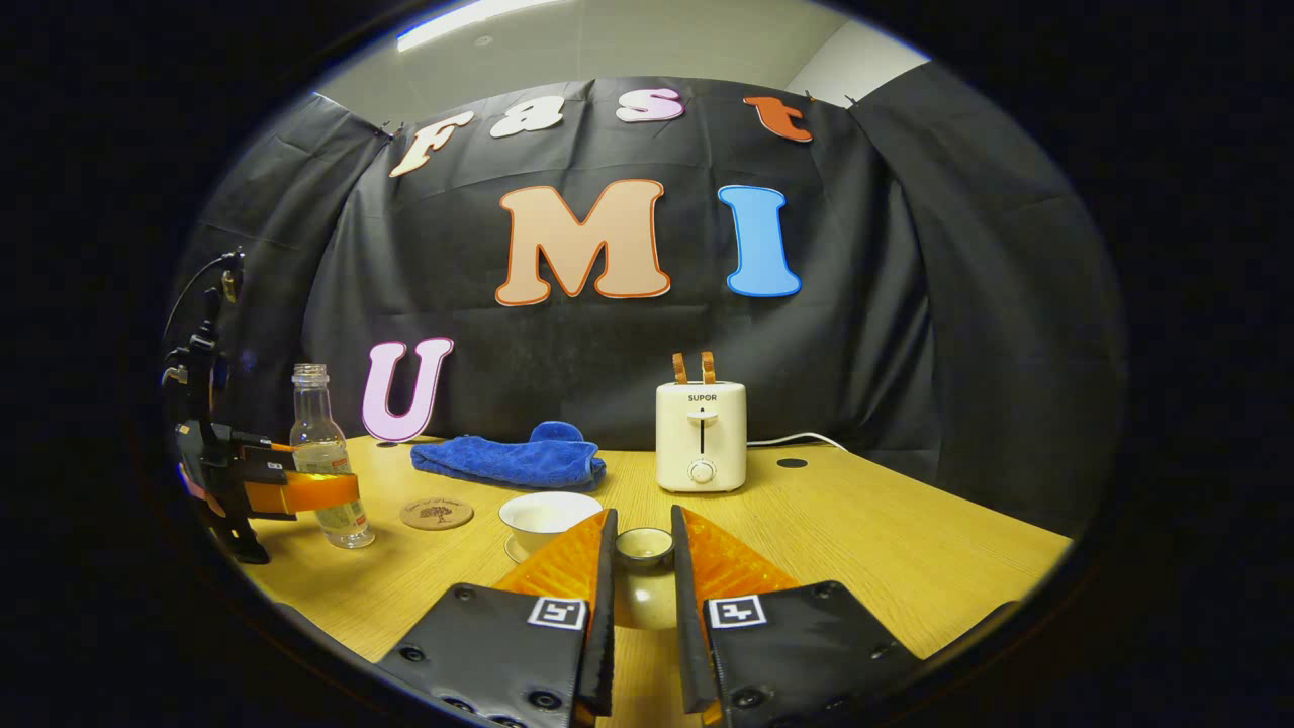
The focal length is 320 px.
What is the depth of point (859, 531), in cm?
24.8
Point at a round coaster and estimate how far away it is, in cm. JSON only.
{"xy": [433, 514], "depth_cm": 29.4}
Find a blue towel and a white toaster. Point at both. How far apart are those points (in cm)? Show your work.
Blue towel: pixel (550, 463), depth: about 45.5 cm
White toaster: pixel (699, 407), depth: about 42.0 cm
Offset across the image: about 23.7 cm
Depth offset = 45.5 - 42.0 = 3.5 cm
Total distance = sqrt(offset across the image^2 + depth offset^2) = sqrt(23.7^2 + 3.5^2) = 24.0 cm
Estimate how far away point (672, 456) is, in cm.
43.5
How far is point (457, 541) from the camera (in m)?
0.248
